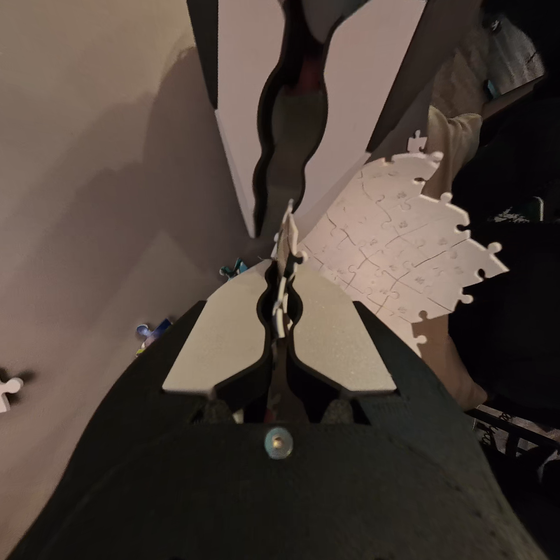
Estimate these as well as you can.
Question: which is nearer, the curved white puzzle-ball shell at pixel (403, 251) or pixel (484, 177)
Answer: curved white puzzle-ball shell at pixel (403, 251)

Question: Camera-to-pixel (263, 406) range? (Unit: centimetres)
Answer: 16.2

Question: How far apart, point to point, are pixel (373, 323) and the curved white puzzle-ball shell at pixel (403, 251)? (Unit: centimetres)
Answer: 9.3

